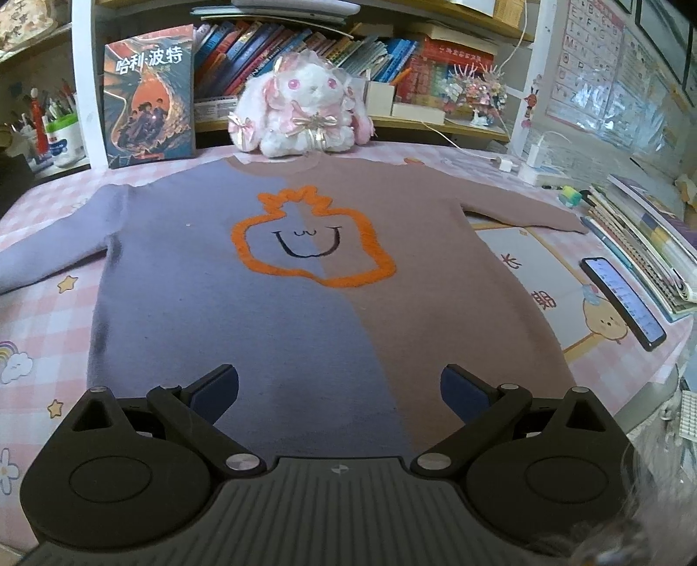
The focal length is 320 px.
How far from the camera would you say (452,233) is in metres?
0.342

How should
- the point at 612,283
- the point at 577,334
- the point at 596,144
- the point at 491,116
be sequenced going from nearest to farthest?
the point at 577,334
the point at 612,283
the point at 491,116
the point at 596,144

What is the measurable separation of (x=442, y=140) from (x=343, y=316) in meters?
0.587

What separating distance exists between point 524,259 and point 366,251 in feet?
0.652

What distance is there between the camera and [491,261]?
0.310m

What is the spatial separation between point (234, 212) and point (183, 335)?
168mm

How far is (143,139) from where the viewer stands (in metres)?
0.420

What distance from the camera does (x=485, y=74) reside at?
58.5 centimetres

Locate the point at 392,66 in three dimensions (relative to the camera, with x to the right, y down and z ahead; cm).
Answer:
(11.9, -47.8, 57.1)

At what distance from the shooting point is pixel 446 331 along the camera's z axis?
0.773 ft

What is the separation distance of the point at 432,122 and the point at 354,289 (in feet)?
1.754

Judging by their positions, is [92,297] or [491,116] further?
[491,116]

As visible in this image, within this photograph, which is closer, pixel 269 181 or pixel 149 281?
pixel 149 281

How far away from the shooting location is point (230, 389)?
0.118 meters

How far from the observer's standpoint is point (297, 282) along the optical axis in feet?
0.799

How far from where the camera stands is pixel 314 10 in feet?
1.318

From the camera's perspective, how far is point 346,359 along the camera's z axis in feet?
0.672

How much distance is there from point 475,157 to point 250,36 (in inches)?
20.12

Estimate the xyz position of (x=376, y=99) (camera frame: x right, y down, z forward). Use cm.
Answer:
(8.0, -38.4, 57.5)

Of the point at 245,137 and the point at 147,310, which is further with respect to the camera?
the point at 245,137

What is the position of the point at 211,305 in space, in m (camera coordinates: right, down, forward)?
(-0.093, 0.011, 0.231)

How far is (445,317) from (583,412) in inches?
7.16

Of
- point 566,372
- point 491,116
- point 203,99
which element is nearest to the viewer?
point 566,372
